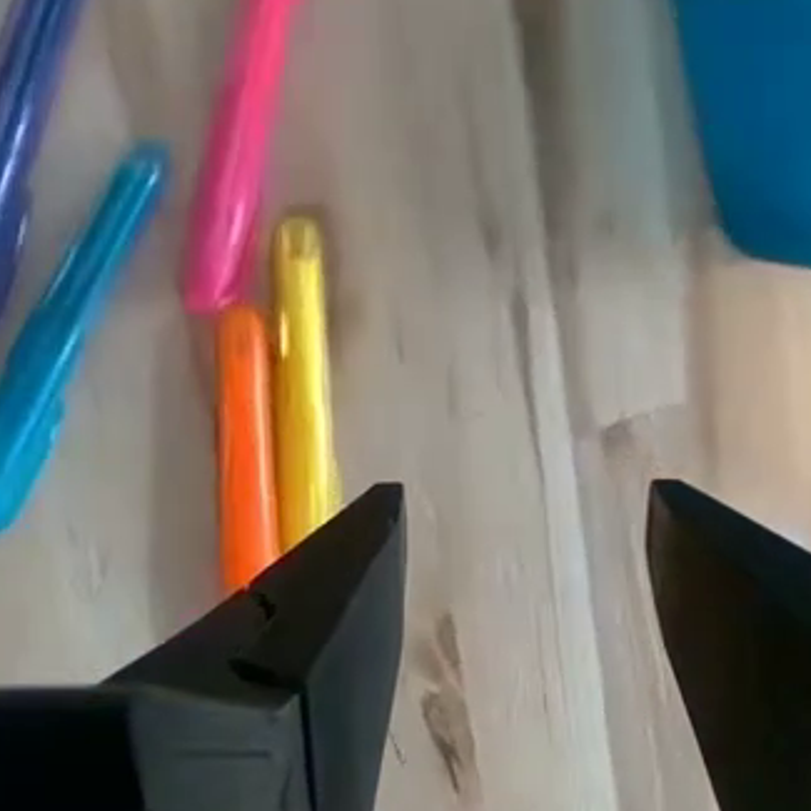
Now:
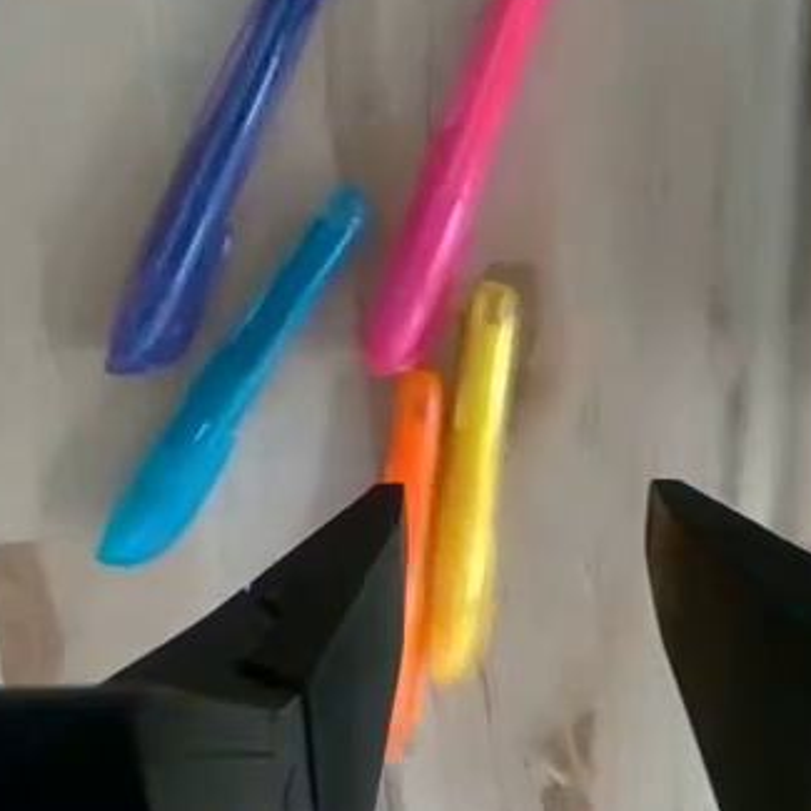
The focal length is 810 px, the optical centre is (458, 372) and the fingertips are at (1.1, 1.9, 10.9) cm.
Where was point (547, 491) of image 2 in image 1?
[373, 409]
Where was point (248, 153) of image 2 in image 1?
[40, 110]
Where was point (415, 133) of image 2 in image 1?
[197, 97]
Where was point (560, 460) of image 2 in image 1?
[378, 374]
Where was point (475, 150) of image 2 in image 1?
[258, 102]
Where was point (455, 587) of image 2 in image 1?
[304, 512]
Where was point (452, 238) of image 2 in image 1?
[250, 180]
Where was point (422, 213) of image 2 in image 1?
[219, 159]
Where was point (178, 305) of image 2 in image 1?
out of view
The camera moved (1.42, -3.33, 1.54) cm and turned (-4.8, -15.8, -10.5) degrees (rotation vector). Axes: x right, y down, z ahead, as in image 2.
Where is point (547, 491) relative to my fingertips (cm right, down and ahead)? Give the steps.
Same point in image 1: (373, 409)
Lens distortion: small
Without the rotation = (373, 409) rotated by (4.8, 15.8, 10.5) degrees = (598, 346)
Disparity in y = 346 − 491 = -145 px
Pixels from centre = 346 − 372 = -26 px
Depth = (focal length × move down − pixels from centre × move ahead) / disparity = (810 × (-3.33) − (-26) × 1.54) / (-145) = (-2697.3 − (-40.04)) / (-145) = -2657.26 / (-145) = 18.3 cm
Right of the camera = (x − centre x) × depth / focal length = (547 − 458) × 18.3 / 810 = 2.0 cm
Down from the camera = (y − centre y) × depth / focal length = (491 − 372) × 18.3 / 810 = 2.7 cm
Offset = (right, down, depth) − fingertips = (2.0, 2.7, 18.3) − (1.1, 1.9, 10.9) = (0.9, 0.8, 7.4) cm
Would the fingertips close on that exact spot? no
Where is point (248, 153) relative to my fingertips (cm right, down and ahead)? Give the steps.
Same point in image 1: (40, 110)
Lens distortion: small
Without the rotation = (40, 110) rotated by (4.8, 15.8, 10.5) degrees = (339, 11)
Disparity in y = 11 − 153 = -142 px
Pixels from centre = 11 − 372 = -361 px
Depth = (focal length × move down − pixels from centre × move ahead) / disparity = (810 × (-3.33) − (-361) × 1.54) / (-142) = (-2697.3 − (-555.94)) / (-142) = -2141.36 / (-142) = 15.1 cm
Right of the camera = (x − centre x) × depth / focal length = (248 − 458) × 15.1 / 810 = -3.9 cm
Down from the camera = (y − centre y) × depth / focal length = (153 − 372) × 15.1 / 810 = -4.1 cm
Offset = (right, down, depth) − fingertips = (-3.9, -4.1, 15.1) − (1.1, 1.9, 10.9) = (-5.0, -6.0, 4.2) cm
Would the fingertips close on that exact spot? no
